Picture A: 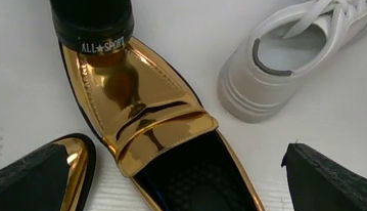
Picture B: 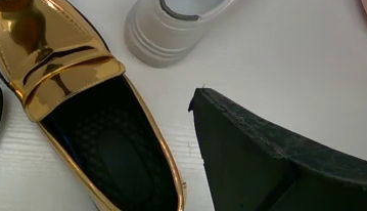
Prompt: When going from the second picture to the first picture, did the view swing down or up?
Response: up

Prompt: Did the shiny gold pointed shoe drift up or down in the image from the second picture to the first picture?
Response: down

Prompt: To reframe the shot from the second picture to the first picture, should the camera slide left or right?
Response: left

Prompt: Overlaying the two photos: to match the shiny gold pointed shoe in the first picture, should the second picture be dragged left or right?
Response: right

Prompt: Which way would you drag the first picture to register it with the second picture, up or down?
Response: up

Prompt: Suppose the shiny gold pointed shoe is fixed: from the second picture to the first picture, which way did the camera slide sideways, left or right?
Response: left

